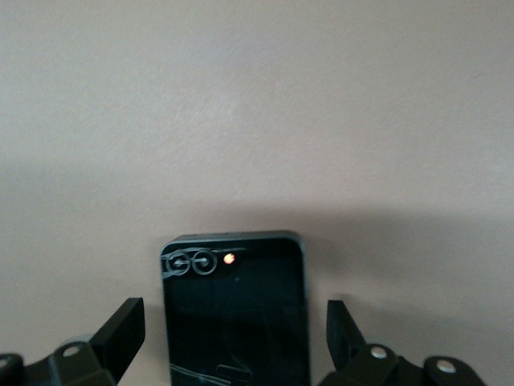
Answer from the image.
camera to the small squarish black phone near (235, 310) distance pls
1) 15.3 centimetres
2) 9.0 centimetres
Answer: 1)
